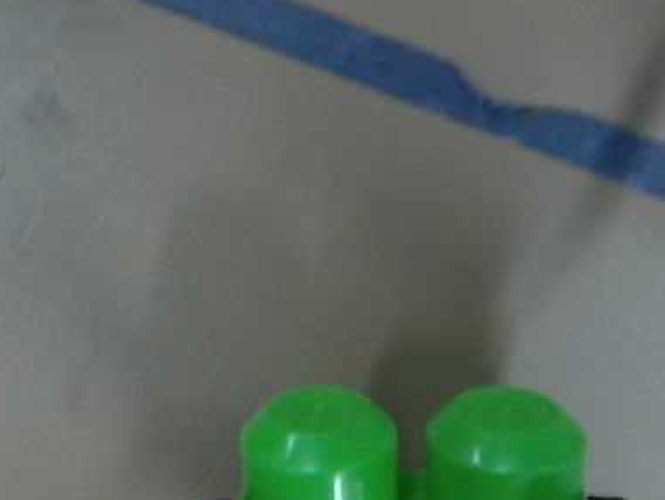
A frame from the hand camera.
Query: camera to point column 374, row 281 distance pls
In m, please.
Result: 0.166 metres.
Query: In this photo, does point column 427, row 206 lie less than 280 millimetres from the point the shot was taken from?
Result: Yes.
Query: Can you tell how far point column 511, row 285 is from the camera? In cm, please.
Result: 16.5 centimetres.
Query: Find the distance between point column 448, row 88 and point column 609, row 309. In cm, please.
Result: 5.6 centimetres.
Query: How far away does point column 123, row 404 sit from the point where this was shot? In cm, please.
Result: 17.7 centimetres.
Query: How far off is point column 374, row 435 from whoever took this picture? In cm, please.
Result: 13.2 centimetres.
